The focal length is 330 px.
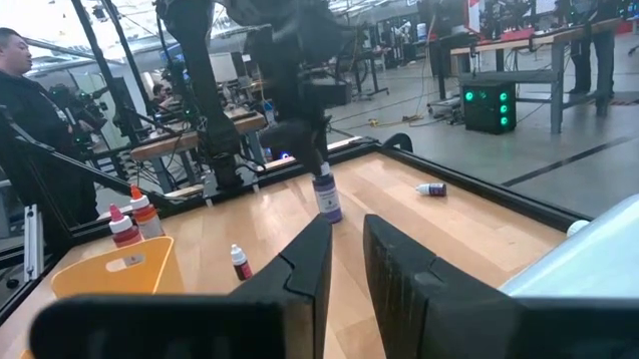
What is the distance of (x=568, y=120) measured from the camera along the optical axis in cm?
317.7

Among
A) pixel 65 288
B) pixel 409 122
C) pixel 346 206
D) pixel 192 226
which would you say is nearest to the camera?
pixel 65 288

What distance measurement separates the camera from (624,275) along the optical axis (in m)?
0.123

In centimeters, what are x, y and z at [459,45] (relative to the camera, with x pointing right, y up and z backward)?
(159.3, 151.9, -366.4)

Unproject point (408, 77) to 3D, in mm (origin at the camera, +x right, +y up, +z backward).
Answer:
(1302, 1484, -4731)

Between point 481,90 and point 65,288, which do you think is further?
point 481,90

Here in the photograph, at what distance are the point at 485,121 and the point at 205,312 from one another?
3.830m

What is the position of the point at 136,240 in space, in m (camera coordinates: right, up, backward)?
(-0.273, -0.091, -0.484)

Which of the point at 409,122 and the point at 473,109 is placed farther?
the point at 409,122

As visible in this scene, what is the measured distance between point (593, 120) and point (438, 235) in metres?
3.615

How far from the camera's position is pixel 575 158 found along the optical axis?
242.8cm

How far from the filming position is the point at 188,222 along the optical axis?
2.190 feet

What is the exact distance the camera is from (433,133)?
378.5 cm

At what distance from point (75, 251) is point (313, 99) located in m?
0.601

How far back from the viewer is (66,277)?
38.7cm

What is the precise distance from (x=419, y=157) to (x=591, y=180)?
214.2 centimetres

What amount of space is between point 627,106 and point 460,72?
1.603 metres

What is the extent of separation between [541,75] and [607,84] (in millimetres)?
915

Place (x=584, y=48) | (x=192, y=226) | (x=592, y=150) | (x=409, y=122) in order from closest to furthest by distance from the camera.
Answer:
(x=192, y=226)
(x=592, y=150)
(x=584, y=48)
(x=409, y=122)

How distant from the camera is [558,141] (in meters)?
2.782

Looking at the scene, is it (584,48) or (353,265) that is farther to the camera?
(584,48)

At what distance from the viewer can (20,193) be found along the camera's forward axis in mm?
625

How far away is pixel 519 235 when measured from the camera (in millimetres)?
387
